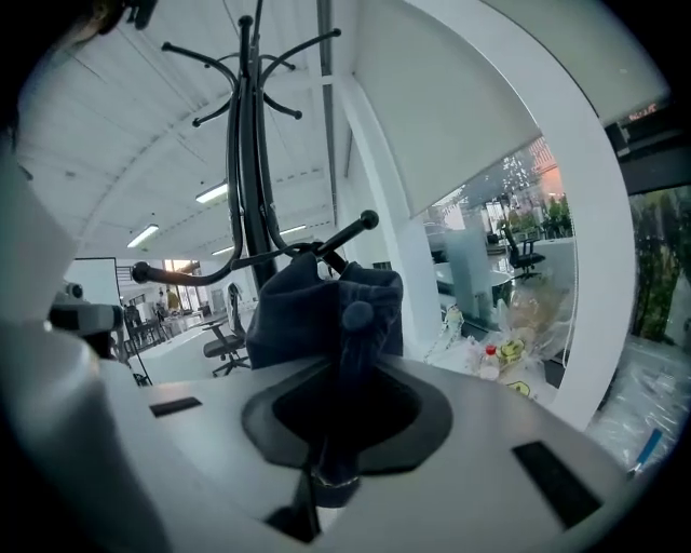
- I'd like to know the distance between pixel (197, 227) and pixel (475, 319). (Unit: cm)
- Somewhere around 528 cm.
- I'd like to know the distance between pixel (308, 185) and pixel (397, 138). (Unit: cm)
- Somewhere around 287 cm.
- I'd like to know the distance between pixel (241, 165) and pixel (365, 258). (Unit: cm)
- Somewhere around 260 cm.
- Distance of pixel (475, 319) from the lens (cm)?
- Pixel (475, 319) sits about 91 cm away.
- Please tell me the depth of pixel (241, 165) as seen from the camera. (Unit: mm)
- It's about 173 mm away.
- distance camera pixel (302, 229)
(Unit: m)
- Around 3.89 m.
